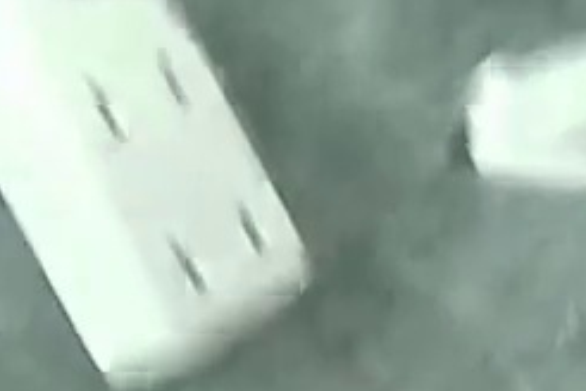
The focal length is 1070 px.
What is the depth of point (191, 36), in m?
0.151
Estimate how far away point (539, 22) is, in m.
0.179
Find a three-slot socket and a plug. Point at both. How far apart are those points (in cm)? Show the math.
Three-slot socket: at (115, 125), depth: about 14.1 cm
Plug: at (136, 187), depth: about 14.1 cm
Offset in the image plane: about 0.9 cm
Depth offset = 14.1 - 14.1 = 0.0 cm
Straight-line distance = sqrt(offset in the image plane^2 + depth offset^2) = sqrt(0.9^2 + 0.0^2) = 0.9 cm
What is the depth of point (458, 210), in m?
0.175
